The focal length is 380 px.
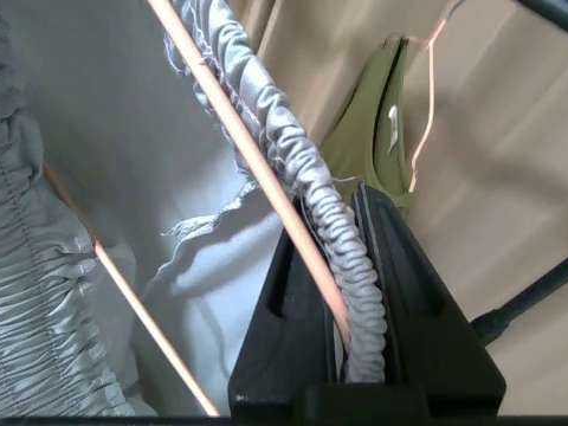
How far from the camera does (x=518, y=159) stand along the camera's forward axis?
0.534 metres

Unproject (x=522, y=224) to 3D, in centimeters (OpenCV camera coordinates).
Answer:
(37.9, 1.8, 58.1)

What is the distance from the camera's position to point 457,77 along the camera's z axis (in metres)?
0.528

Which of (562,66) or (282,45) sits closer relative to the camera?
(562,66)

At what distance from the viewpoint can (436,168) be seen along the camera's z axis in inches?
24.52

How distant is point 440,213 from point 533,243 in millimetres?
152

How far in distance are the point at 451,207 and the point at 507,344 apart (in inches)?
12.82

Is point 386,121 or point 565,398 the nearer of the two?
point 386,121

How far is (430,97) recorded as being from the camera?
0.570m

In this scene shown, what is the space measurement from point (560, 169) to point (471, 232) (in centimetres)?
17.8

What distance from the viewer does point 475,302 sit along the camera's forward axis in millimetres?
717

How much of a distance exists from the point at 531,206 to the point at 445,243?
16.7 centimetres

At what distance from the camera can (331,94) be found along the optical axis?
0.696 metres

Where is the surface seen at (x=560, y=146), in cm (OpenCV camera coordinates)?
(37.6, -9.1, 49.2)

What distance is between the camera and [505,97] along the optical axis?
50.3 cm

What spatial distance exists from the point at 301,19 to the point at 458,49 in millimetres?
277

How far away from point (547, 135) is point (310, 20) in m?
0.415

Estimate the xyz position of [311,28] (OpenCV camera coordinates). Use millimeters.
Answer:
(49, -320, 662)

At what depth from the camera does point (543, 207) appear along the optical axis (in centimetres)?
54.7

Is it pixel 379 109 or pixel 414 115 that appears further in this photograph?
pixel 414 115

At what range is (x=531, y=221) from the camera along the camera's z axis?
1.870 ft
